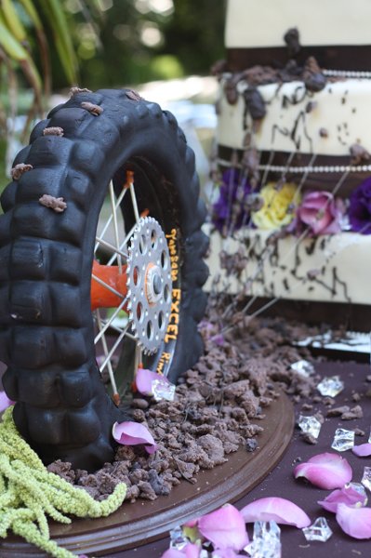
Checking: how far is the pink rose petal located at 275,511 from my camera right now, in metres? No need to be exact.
About 0.81 m from the camera.
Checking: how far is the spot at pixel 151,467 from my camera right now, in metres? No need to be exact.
About 0.85 m from the camera.
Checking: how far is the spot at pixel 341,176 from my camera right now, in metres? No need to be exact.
About 1.19 m from the camera.
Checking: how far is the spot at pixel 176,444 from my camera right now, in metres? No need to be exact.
About 0.87 m from the camera.
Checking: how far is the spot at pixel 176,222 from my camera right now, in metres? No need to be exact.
About 1.00 m from the camera.
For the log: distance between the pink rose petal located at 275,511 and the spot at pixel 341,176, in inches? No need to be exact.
Looks like 19 in.
